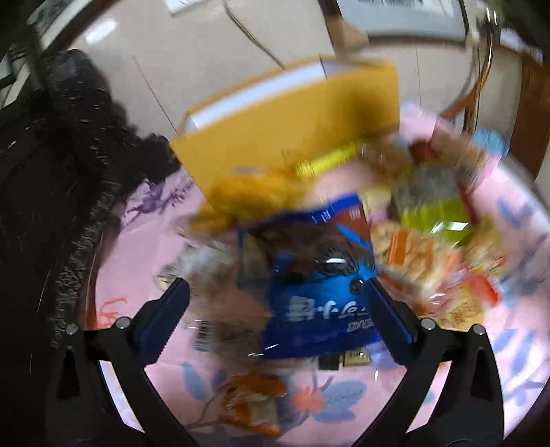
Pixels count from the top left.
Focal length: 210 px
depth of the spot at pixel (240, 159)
0.248 m.

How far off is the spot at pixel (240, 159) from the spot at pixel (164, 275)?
0.162 m.

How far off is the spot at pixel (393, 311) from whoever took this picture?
0.072 m.

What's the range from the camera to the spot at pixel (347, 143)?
0.271 m.

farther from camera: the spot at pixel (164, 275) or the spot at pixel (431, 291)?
The spot at pixel (164, 275).

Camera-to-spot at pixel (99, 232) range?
0.306 m.

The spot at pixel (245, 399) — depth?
0.109 m.

